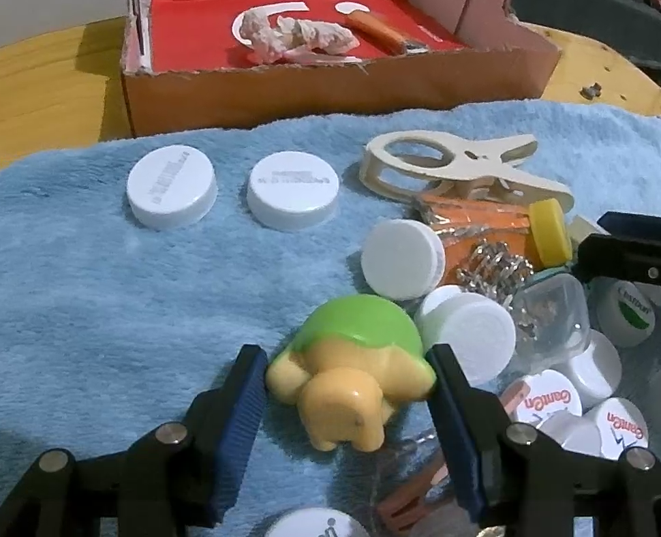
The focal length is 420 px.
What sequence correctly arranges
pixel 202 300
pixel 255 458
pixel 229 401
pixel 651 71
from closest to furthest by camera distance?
pixel 229 401
pixel 255 458
pixel 202 300
pixel 651 71

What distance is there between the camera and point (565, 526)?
0.05 m

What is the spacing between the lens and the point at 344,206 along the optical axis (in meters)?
0.18

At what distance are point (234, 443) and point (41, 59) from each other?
336mm

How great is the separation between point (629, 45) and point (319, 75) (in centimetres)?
116.1

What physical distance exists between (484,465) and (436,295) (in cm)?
8.1

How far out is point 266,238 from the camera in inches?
6.55

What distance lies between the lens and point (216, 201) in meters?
0.17

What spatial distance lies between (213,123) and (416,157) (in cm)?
10.1

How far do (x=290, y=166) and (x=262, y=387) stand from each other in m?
0.10

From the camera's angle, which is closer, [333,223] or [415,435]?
[415,435]

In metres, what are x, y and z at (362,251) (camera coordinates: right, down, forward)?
(0.012, -0.006, 0.154)

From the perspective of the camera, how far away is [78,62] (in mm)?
245

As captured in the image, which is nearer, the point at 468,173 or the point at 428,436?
the point at 428,436

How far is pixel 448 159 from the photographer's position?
0.19 m

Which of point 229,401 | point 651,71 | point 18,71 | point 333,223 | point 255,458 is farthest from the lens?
point 651,71

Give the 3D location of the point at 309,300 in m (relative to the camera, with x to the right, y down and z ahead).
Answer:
(-0.008, 0.012, 0.152)

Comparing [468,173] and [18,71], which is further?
[18,71]

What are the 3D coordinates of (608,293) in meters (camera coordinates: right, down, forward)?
(0.126, 0.013, 0.160)

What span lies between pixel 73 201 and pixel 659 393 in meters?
0.28

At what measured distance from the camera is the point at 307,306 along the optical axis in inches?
5.94

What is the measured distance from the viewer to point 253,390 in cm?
10.4

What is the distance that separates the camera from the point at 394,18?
32.8 cm
